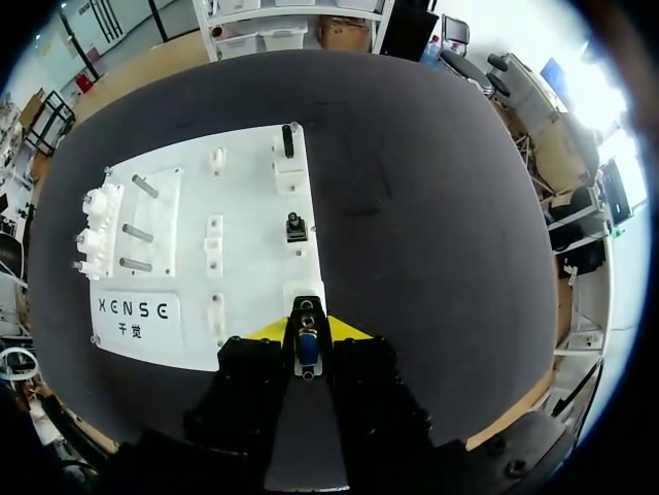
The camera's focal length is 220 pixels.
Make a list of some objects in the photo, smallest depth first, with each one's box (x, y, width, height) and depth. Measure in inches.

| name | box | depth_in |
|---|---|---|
| metal rod | [123, 224, 30, 18] | 5.8 |
| metal rod | [132, 174, 27, 25] | 6.0 |
| black connector | [282, 125, 12, 34] | 6.3 |
| black connector | [286, 212, 22, 30] | 6.9 |
| white plastic board | [90, 126, 234, 245] | 7.3 |

